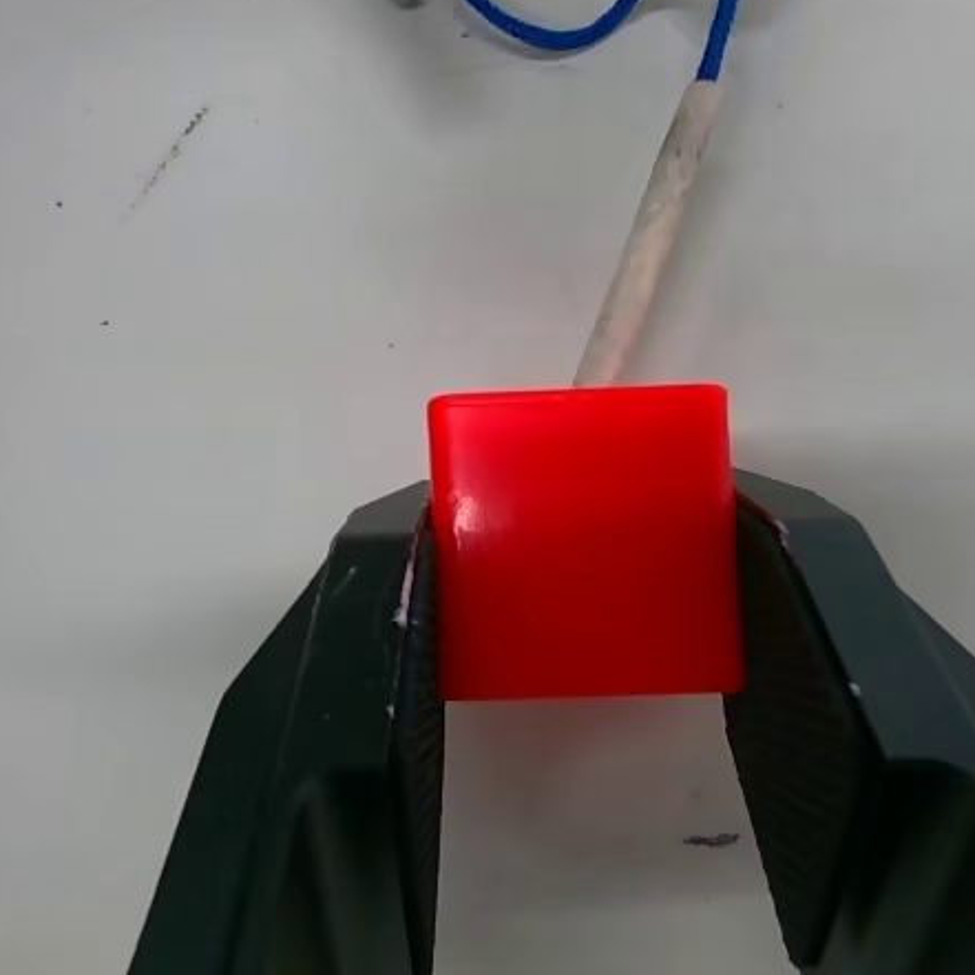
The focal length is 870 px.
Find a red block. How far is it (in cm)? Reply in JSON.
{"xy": [589, 544], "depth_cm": 8.2}
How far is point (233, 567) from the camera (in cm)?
10.8
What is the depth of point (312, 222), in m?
0.118
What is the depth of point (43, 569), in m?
0.110
